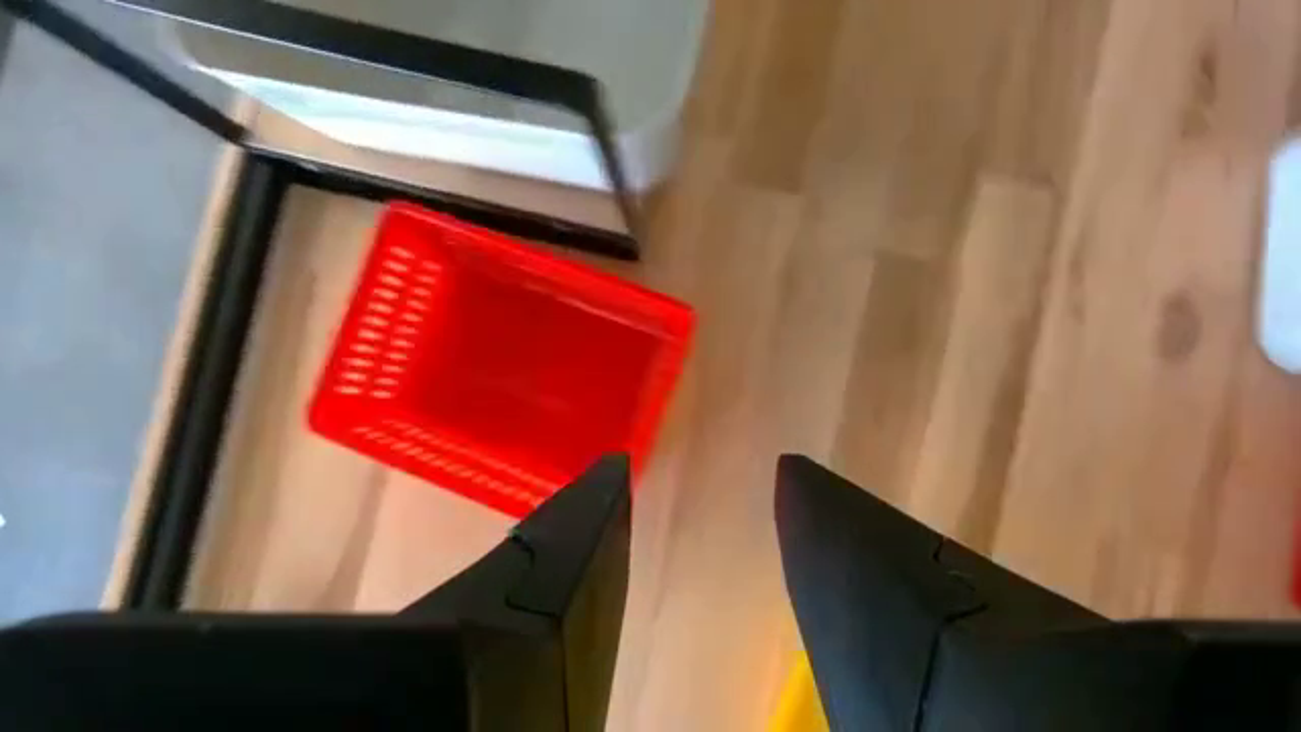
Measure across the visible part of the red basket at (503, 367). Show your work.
Physical span ≈ 15.0 cm
Edges: (348, 312), (653, 431)
Span in pixels = √((653 - 348)² + (431 - 312)²) = 327 px
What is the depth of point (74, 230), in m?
1.29
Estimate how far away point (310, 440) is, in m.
0.35
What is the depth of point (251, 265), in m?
0.35
